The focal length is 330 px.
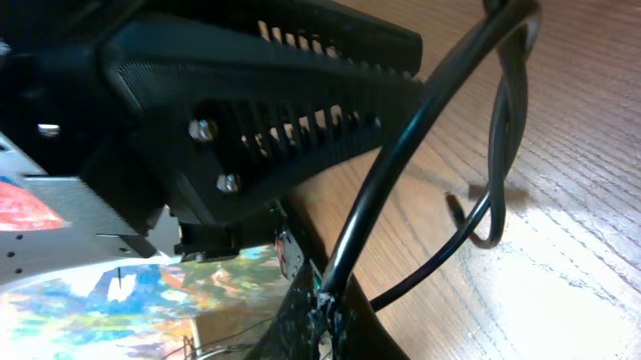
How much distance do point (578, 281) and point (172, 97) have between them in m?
0.23

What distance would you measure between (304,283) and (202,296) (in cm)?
153.3

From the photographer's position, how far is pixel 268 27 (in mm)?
103

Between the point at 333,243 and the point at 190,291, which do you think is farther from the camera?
the point at 190,291

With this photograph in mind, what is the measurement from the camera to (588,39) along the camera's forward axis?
171 mm

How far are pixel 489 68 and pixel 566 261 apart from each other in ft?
0.43

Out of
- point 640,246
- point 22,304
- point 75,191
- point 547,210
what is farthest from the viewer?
point 22,304

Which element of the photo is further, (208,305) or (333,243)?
(208,305)

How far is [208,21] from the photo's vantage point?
102 mm

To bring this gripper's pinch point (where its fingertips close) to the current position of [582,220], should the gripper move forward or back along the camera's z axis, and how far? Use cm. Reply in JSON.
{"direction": "forward", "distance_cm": 8.4}

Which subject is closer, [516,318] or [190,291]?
[516,318]

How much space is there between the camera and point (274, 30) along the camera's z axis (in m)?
0.11

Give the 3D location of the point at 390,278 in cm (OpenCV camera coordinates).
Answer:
(7.1, 9.9, 32.0)

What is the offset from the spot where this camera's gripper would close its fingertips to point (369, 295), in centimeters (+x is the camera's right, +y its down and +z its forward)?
(5.6, 9.2, 25.6)

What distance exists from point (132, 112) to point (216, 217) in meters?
0.04

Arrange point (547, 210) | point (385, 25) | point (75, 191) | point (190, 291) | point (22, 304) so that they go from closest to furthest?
1. point (75, 191)
2. point (385, 25)
3. point (547, 210)
4. point (22, 304)
5. point (190, 291)

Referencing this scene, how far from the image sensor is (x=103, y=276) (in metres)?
1.19

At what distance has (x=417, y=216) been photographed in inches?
11.19

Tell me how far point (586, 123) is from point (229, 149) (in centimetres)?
19.1

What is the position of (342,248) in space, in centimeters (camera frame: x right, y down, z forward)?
(0.6, 1.7, 7.9)

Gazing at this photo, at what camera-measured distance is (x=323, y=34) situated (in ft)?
0.34

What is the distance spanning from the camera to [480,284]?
236mm

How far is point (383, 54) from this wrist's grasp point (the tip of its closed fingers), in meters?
0.08

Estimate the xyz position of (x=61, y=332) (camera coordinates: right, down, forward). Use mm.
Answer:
(-977, 588, 1229)

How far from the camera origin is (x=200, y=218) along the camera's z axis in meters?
0.10

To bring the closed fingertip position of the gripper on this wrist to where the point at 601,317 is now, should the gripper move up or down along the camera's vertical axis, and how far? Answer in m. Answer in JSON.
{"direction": "down", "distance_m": 0.041}
